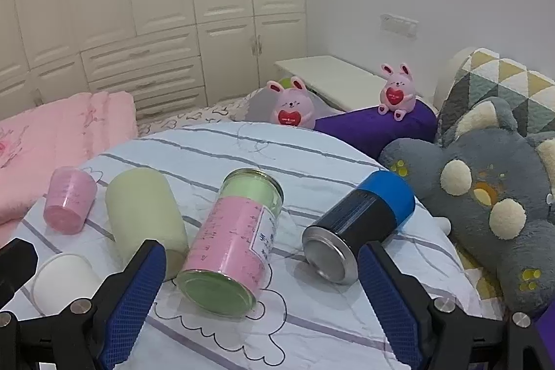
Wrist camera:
[request] the can at pixel column 223, row 270, width
Round it.
[reply] ~6 cm
